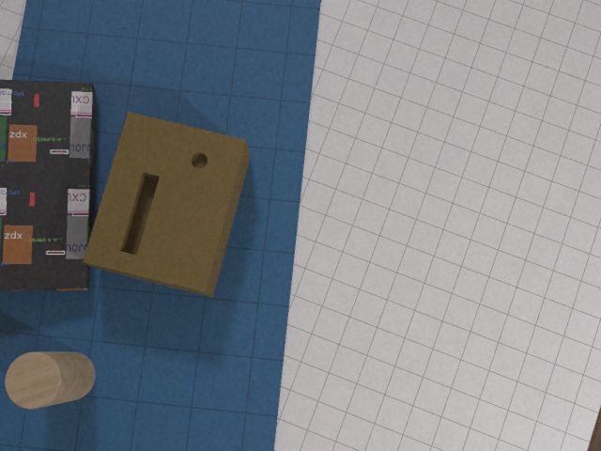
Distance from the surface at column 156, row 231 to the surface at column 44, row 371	131 millimeters
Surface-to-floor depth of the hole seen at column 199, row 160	6 millimeters
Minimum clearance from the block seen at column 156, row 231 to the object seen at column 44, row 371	71 millimeters
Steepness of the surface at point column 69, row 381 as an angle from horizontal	90°
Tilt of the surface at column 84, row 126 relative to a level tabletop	10°
